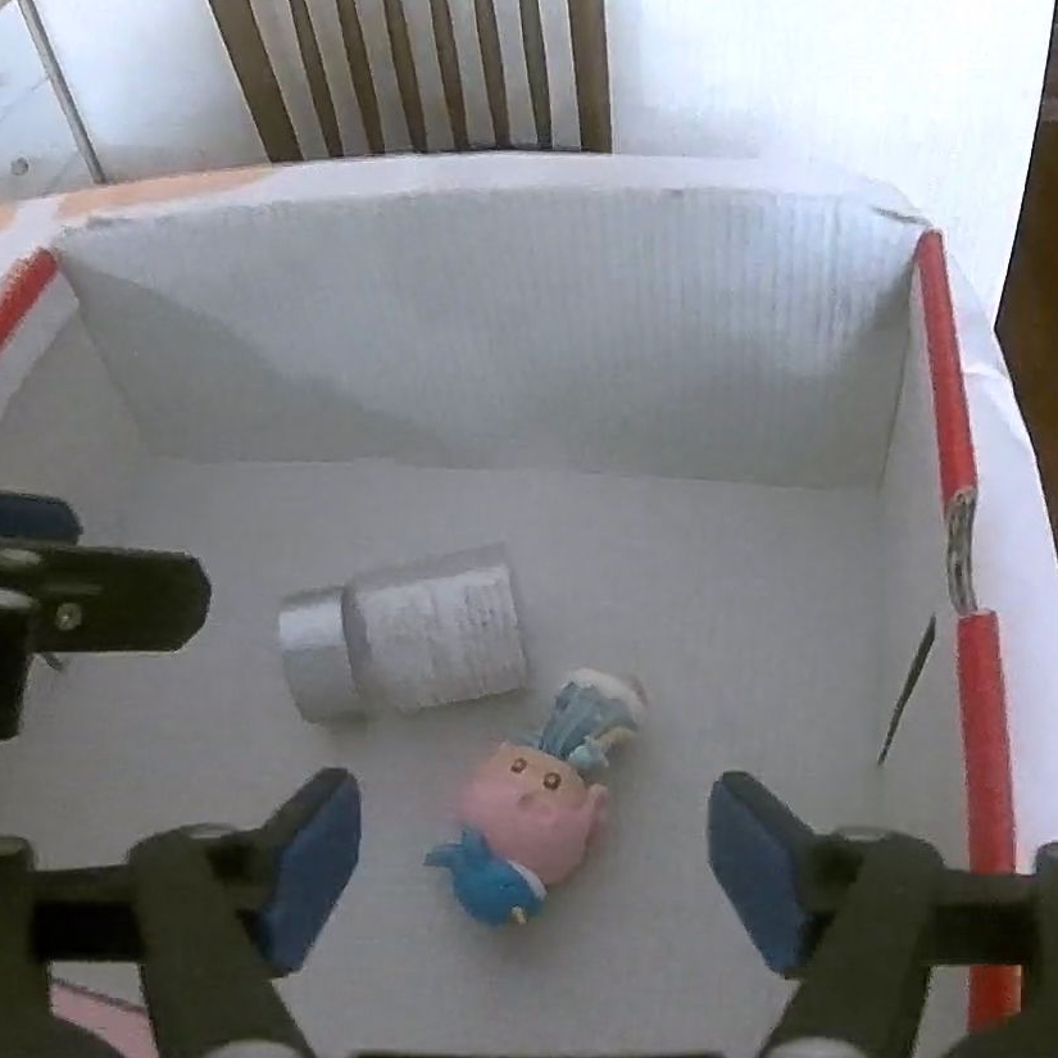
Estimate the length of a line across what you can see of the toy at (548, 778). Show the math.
True size ~ 7.1 cm
Endpoints: (473, 916), (606, 674)
Apparent size = sqrt((606 - 473)**2 + (916 - 674)**2) = 276 px
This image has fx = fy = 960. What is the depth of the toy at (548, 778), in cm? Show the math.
Depth = focal length * true size / apparent size = 960 * 7.1 / 276 = 24.7 cm
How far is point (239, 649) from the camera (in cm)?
29.9
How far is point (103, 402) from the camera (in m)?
0.318
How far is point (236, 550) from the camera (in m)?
0.324
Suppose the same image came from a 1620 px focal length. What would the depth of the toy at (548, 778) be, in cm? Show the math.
Depth = focal length * true size / apparent size = 1620 * 7.1 / 276 = 41.7 cm
